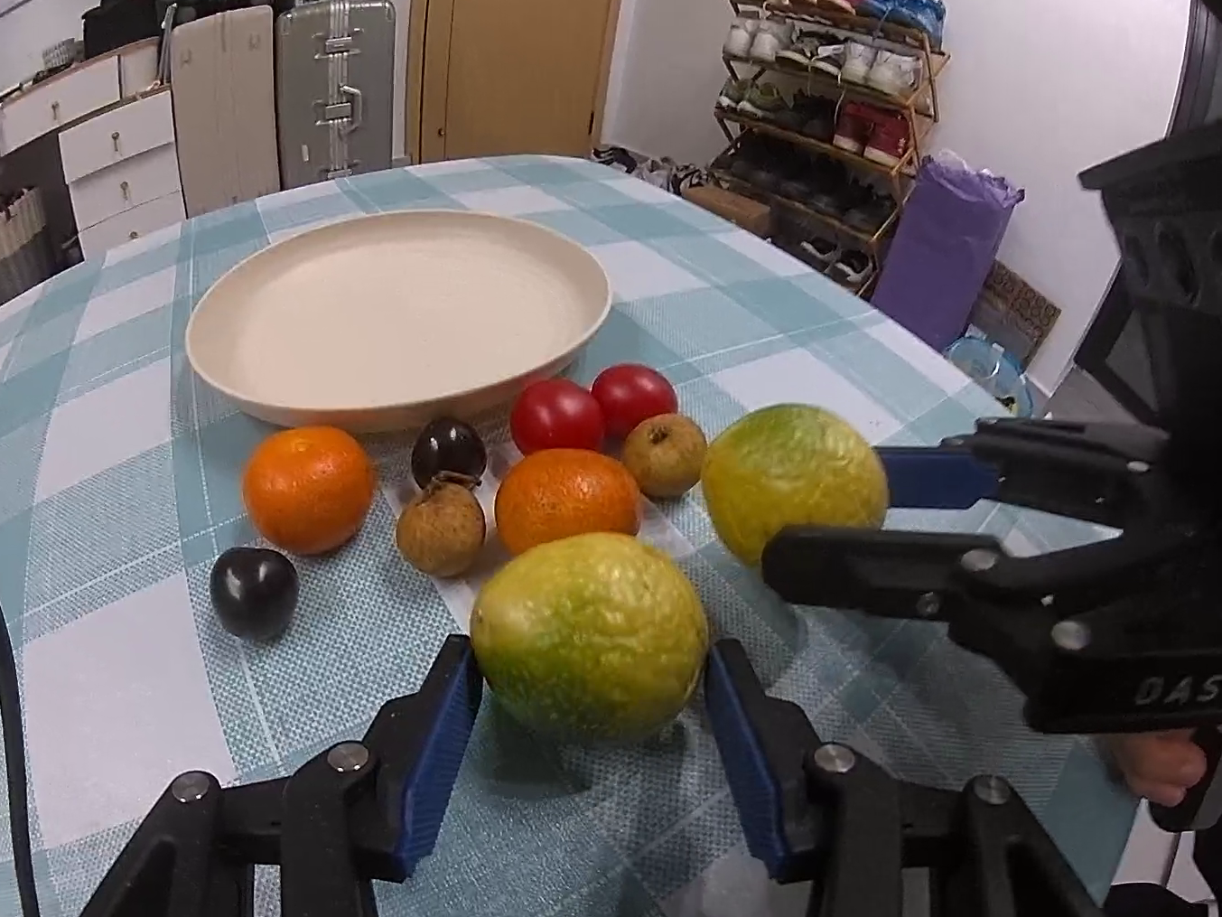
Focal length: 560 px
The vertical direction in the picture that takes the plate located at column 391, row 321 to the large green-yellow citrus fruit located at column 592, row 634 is down.
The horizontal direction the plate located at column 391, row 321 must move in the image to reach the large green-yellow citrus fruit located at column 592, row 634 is right.
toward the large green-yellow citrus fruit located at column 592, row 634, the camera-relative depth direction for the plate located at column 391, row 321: closer
